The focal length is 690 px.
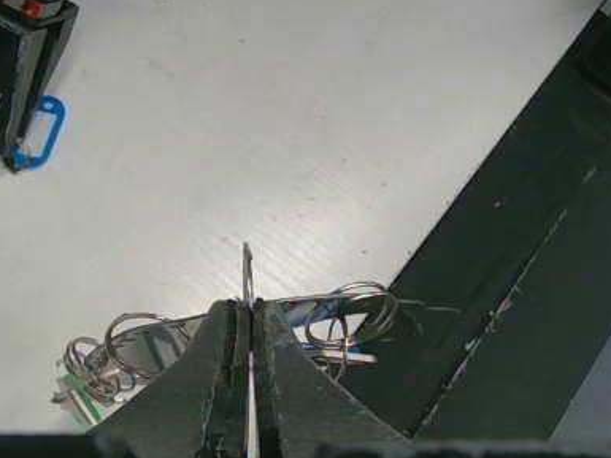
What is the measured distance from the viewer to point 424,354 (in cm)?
41.5

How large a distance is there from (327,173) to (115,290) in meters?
0.150

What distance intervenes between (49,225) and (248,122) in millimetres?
137

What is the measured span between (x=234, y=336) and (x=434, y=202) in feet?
1.137

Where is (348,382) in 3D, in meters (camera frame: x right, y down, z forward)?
(0.024, 0.088, 0.399)

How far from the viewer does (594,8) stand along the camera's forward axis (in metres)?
0.535

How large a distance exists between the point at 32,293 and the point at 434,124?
27.6 cm

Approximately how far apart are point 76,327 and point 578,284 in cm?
31.3

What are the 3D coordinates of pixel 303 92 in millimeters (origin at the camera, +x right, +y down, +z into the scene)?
(-2, -89, 452)

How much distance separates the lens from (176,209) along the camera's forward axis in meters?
0.406

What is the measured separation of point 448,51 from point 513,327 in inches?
7.68

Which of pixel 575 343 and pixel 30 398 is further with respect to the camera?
pixel 575 343

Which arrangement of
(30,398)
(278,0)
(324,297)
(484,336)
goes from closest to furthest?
(30,398) → (324,297) → (484,336) → (278,0)

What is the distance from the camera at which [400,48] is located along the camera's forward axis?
481 millimetres

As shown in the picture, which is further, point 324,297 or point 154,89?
point 154,89

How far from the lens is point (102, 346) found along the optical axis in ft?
1.204

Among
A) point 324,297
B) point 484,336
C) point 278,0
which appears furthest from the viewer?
point 278,0

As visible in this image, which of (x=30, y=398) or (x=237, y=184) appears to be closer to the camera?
(x=30, y=398)

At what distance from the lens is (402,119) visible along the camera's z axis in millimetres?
463

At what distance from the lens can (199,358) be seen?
10.4 centimetres

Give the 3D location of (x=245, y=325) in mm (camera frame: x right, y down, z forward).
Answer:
(-11, 17, 123)

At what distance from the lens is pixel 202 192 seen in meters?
0.414

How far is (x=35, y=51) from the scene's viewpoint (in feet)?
1.153
